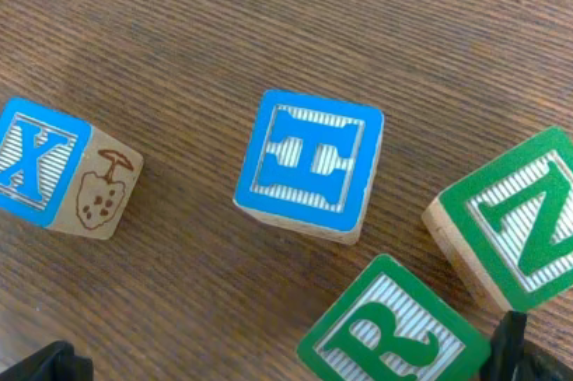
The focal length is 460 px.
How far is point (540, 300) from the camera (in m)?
0.092
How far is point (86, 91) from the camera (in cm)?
15.9
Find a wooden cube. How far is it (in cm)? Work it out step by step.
Location: (59, 171)
Edge pixels: (35, 224), (80, 121)
Size in the image = √((80 − 35)² + (224 − 121)²) = 112 px
Physical size ≈ 2.9 cm
Depth = focal length × physical size / size in the image = 460 × 2.9 / 112 = 11.9 cm
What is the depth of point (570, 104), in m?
0.125
